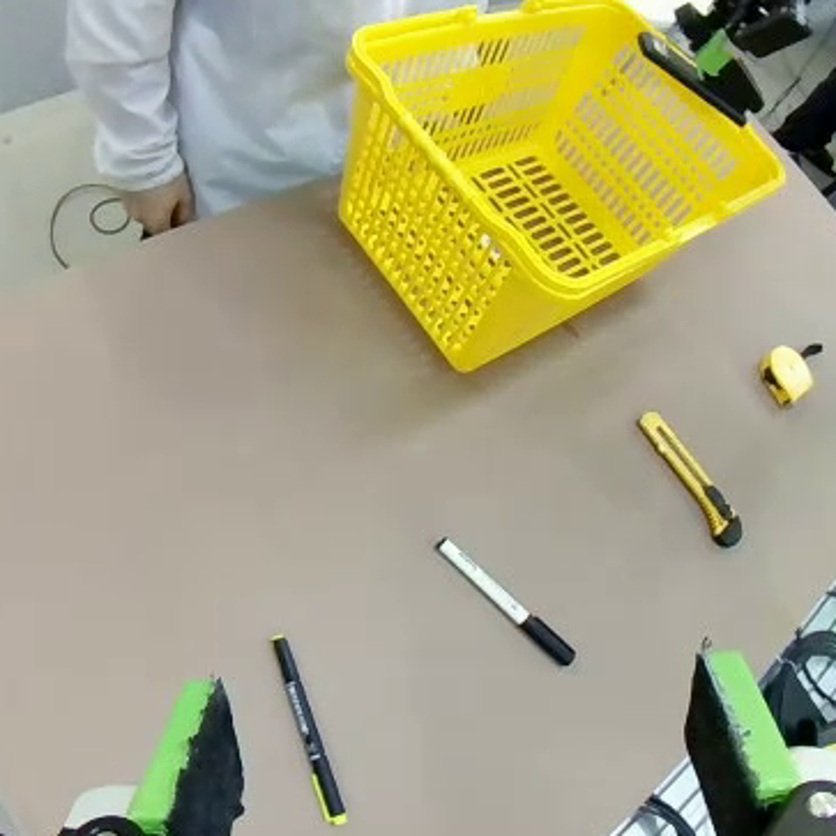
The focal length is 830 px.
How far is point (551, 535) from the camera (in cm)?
66.1
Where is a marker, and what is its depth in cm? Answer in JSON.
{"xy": [533, 627], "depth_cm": 61.1}
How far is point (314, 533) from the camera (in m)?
0.595
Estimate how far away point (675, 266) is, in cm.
85.7
